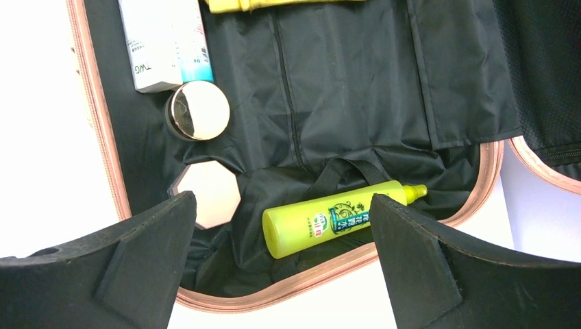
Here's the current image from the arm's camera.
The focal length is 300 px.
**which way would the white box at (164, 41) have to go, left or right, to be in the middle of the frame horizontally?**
right

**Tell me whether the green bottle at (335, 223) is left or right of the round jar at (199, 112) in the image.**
right

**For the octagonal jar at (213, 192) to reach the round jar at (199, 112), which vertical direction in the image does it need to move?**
up

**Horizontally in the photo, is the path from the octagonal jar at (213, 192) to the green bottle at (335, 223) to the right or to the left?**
right

